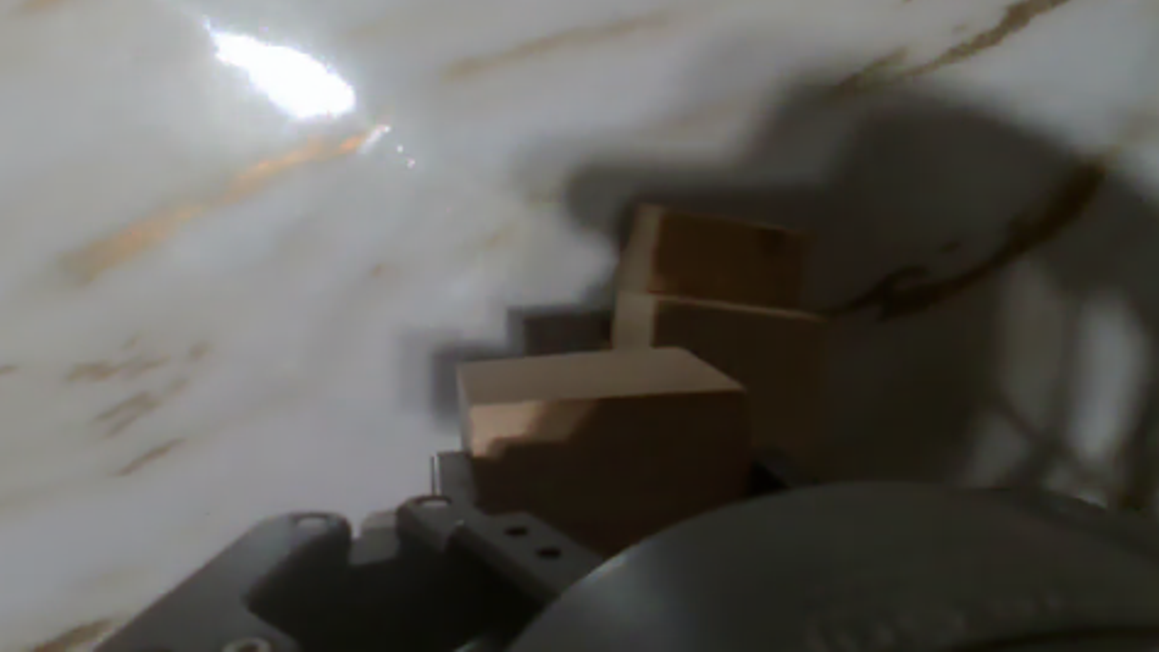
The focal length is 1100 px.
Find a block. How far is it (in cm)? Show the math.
Position in the image: (608, 443)
Opposite edges: (471, 462), (746, 442)
Size in the image = sqrt((746 - 471)^2 + (462 - 442)^2) = 276 px
Physical size ≈ 4.5 cm
Distance from the camera = focal length * physical size / size in the image = 1100 * 4.5 / 276 = 17.9 cm
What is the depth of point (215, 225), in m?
0.399
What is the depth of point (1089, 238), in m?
0.405
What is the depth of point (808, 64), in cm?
39.9
